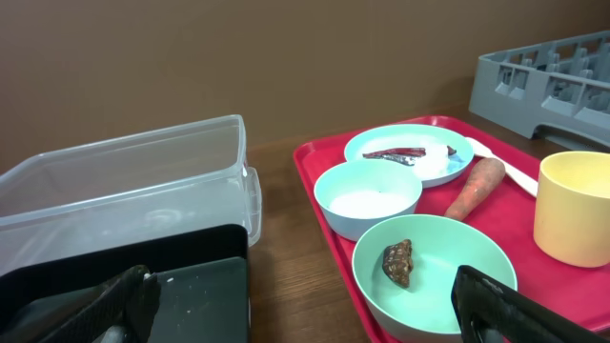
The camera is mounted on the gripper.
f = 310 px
[request] Hey, is the white spoon @ (528,184) within 86 centimetres of your fingertips right now? (yes/no)
[reply] yes
[request] How far forward is the pale-green bowl @ (414,313), measured from the fingertips along where the gripper points? Give it in cm. No need to be exact. Reply in plain English.
[reply] Moving straight along its axis, the tool tip reaches the level of the pale-green bowl @ (414,313) after 11 centimetres.
[request] Measure how far the orange carrot @ (488,171) is from the gripper's fingertips. Give it in cm. No need to be exact. Reply in plain English.
[reply] Measured at the fingertips, my distance to the orange carrot @ (488,171) is 35 centimetres.
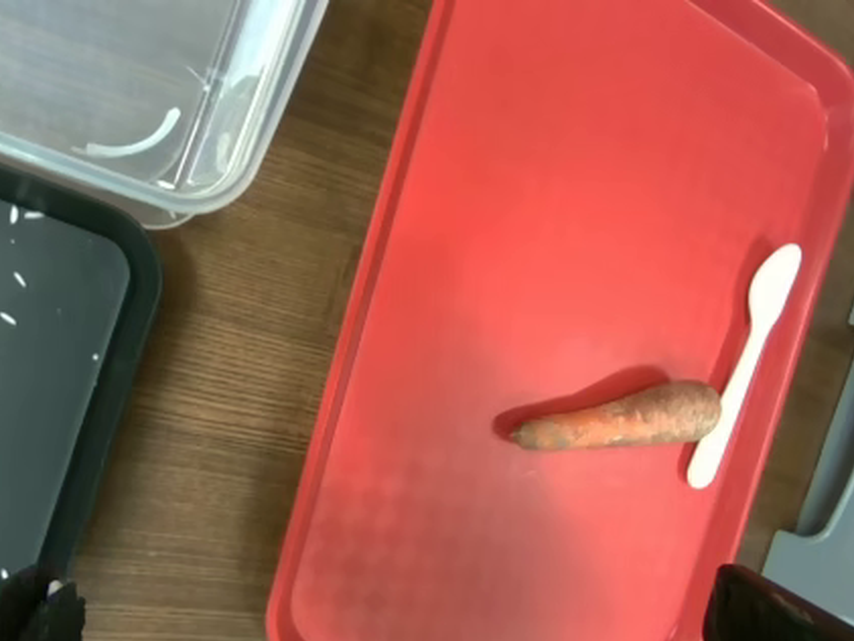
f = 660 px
[request] Hey, is the orange carrot @ (668,414) within 20 centimetres of your fingertips right now? (yes/no)
[reply] no
[request] How far forward is the white spoon @ (771,282), measured from the fingertips along where the gripper points? Give it in cm. No need to be exact. Reply in plain English.
[reply] Moving straight along its axis, the tool tip reaches the level of the white spoon @ (771,282) after 31 centimetres.
[request] Measure how far the red tray @ (627,149) is from the gripper's fingertips. Give it in cm. No need to be exact. Reply in plain English.
[reply] Measured at the fingertips, my distance to the red tray @ (627,149) is 32 centimetres.
